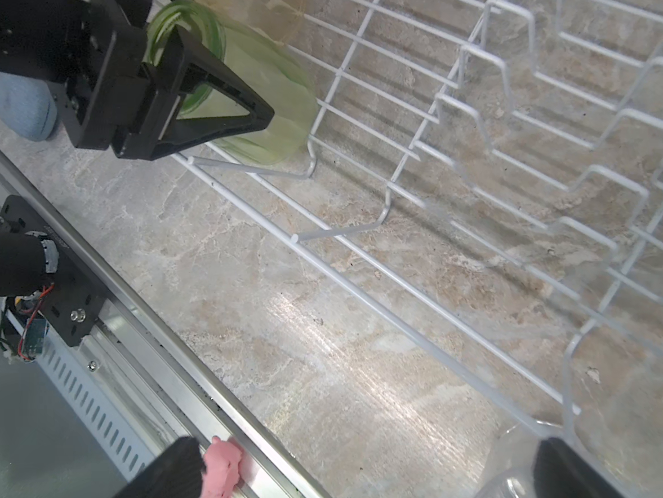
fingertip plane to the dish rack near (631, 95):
7.4 in
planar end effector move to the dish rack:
right: 6.6 in, then up: 2.3 in
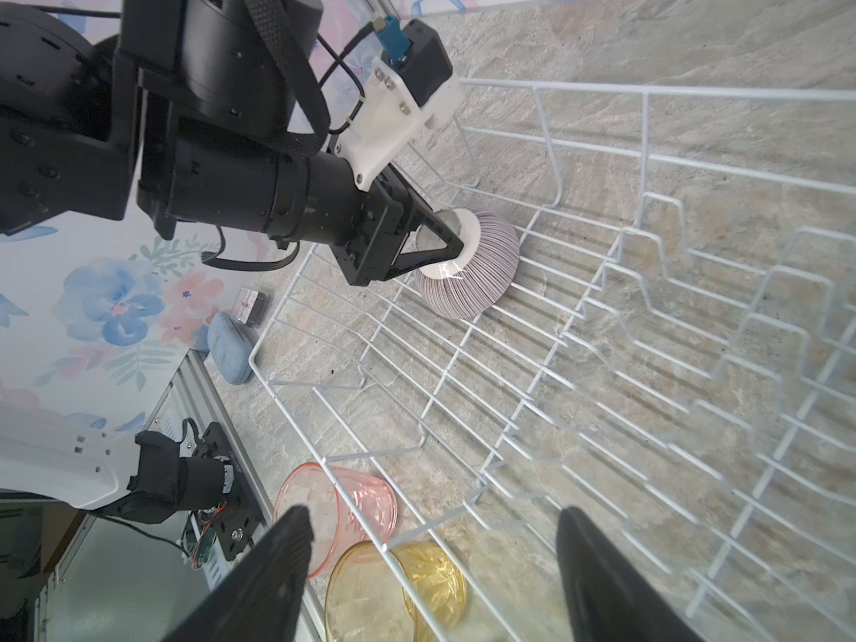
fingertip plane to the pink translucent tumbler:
9.5 in
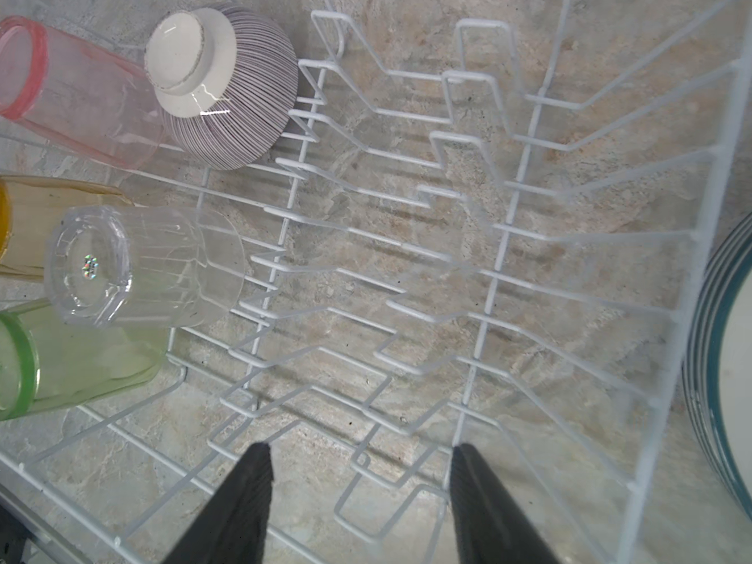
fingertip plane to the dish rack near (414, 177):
7.8 in
